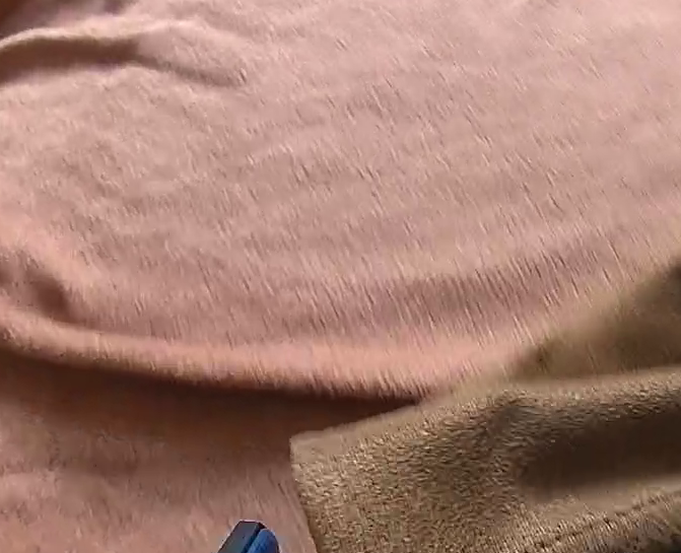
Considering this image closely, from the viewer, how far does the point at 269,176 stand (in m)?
0.178

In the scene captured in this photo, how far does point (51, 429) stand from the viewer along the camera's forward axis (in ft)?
0.501

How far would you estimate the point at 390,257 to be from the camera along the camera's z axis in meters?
0.152

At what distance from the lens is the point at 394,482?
0.097 metres

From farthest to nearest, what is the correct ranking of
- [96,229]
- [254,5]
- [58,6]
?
[58,6] → [254,5] → [96,229]

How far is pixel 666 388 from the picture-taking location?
0.093 meters

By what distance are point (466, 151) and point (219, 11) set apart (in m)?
0.132

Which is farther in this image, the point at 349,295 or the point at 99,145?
the point at 99,145

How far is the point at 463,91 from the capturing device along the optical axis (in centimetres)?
17.8

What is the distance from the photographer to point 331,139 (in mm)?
179

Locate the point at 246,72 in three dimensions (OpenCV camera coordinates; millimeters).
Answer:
(-34, -70, 207)

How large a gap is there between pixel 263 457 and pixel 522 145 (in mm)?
104

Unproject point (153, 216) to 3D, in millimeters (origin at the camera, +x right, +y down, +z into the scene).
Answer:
(-56, -19, 182)

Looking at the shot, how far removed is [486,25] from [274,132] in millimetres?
77

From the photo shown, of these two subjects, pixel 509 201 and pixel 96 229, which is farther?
pixel 96 229

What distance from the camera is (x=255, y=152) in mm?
185

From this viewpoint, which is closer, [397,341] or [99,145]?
[397,341]

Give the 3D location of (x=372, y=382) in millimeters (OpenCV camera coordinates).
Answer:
(7, 22, 132)

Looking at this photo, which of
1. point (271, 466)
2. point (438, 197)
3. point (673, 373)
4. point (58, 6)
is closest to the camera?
point (673, 373)

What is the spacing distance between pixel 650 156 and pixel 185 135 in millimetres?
141

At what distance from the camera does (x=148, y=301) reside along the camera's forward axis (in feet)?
0.540

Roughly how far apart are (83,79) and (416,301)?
0.597 feet

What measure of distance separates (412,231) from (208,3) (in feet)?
0.510
